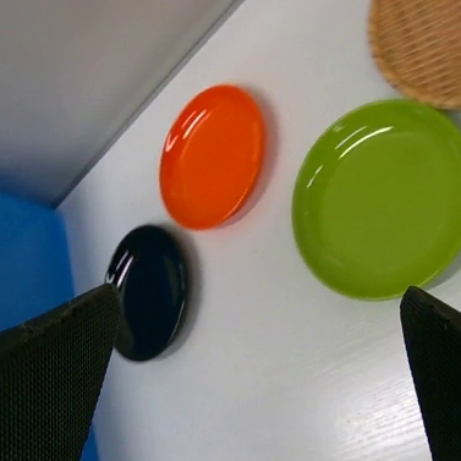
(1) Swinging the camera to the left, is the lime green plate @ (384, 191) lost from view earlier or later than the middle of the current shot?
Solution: earlier
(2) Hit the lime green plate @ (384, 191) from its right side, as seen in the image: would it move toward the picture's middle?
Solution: yes
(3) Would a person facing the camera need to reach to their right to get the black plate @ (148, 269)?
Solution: yes
